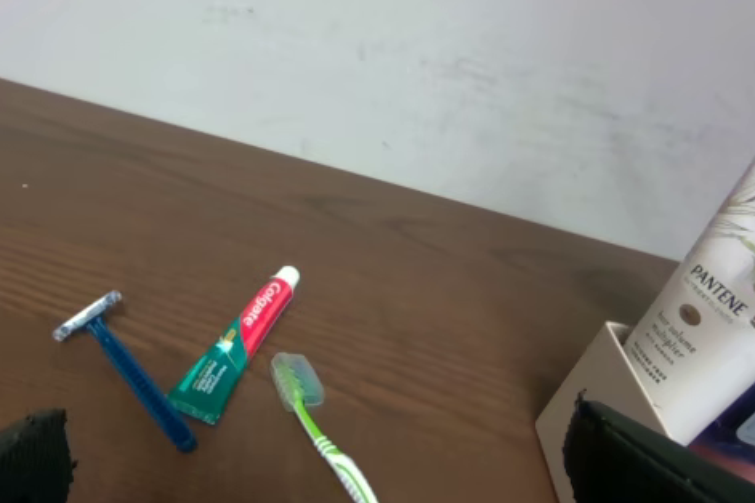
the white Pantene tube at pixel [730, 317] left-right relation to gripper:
right
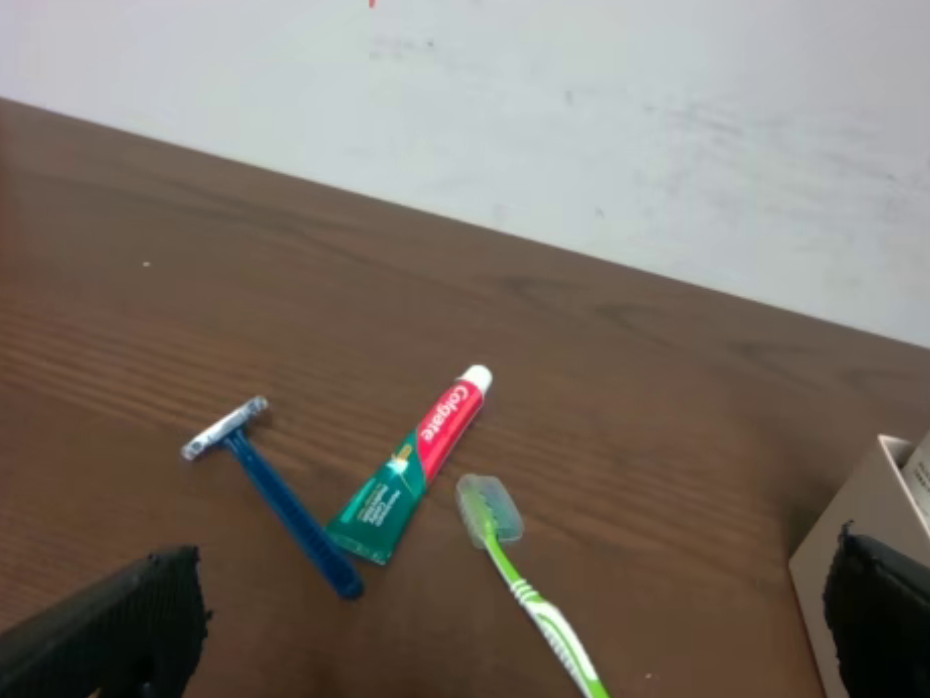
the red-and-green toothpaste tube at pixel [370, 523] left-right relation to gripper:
left
